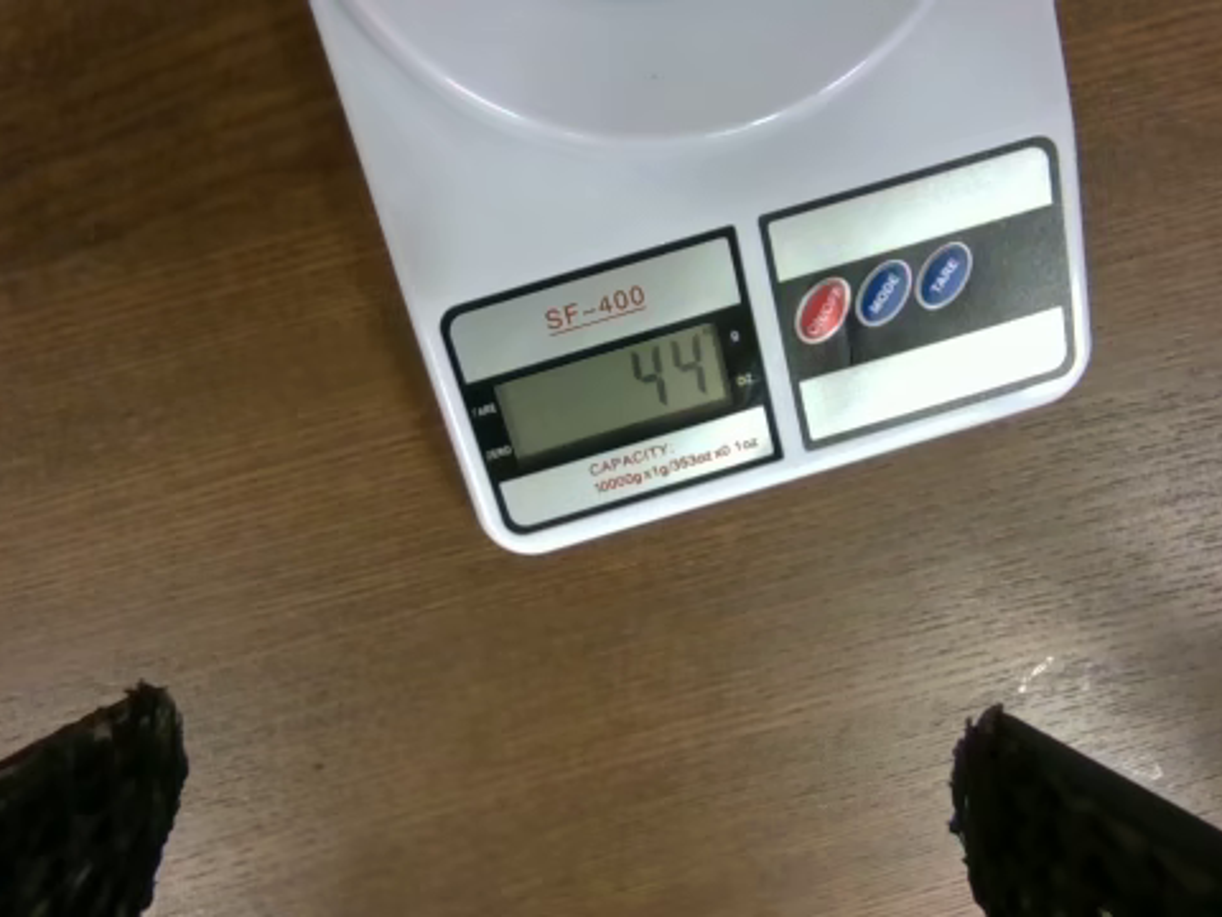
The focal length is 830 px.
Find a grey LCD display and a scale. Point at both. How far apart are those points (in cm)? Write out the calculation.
Grey LCD display: pixel (653, 380), depth ≈ 19.1 cm
Scale: pixel (726, 199), depth ≈ 18.1 cm
Difference in the image plane ≈ 4.2 cm
Depth difference = 19.1 - 18.1 = 1.0 cm
Distance = √(difference in the image plane² + depth difference²) = √(4.2² + 1.0²) = 4.3 cm
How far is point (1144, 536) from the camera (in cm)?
22.3
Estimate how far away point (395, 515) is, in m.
0.212
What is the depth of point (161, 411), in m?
0.205
